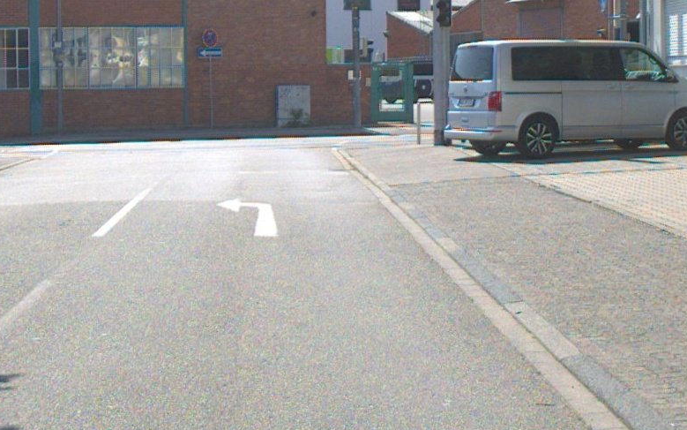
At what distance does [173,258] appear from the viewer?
12.2 meters

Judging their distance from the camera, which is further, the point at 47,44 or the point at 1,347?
the point at 47,44

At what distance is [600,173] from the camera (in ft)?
66.4

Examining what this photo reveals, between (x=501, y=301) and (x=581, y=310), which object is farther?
(x=501, y=301)

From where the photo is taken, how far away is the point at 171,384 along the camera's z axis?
288 inches

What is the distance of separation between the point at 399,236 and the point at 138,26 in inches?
1383

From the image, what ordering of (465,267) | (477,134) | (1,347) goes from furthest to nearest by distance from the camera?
(477,134) → (465,267) → (1,347)

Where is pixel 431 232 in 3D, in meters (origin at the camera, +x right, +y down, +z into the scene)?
(0.89, 0.17, 14.45)

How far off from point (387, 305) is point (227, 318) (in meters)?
1.22

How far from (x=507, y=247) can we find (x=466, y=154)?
41.5 feet

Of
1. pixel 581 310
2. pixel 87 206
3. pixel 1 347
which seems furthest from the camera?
pixel 87 206

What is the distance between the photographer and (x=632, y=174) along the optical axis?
64.1 ft

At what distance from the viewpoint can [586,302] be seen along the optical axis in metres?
9.63

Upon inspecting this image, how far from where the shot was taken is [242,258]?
1220 centimetres

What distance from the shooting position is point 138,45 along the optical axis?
48.0 meters

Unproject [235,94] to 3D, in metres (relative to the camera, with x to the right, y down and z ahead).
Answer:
(-3.77, -3.94, 49.10)

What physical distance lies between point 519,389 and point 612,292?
290 centimetres

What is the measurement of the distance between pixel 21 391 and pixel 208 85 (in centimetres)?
4210

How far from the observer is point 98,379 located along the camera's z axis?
24.5 ft

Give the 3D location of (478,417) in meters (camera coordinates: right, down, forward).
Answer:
(0.62, 0.88, 6.70)

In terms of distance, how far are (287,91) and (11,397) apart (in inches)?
1667

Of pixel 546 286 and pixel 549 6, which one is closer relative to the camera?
pixel 546 286

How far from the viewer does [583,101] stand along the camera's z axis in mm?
24452
